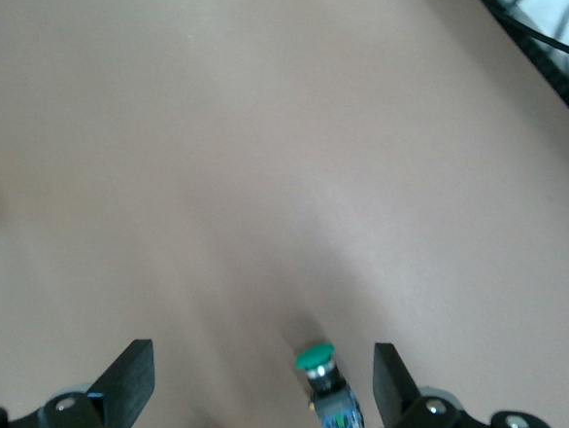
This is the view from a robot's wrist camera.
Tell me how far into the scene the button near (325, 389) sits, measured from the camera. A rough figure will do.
33 cm

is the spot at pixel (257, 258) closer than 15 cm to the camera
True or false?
false

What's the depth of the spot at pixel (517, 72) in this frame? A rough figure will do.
36 cm

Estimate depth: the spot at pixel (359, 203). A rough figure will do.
37 cm

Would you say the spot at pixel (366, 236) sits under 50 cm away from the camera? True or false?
true

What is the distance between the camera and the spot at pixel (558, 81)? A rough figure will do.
35 cm

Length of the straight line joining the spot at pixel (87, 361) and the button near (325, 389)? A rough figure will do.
25 cm

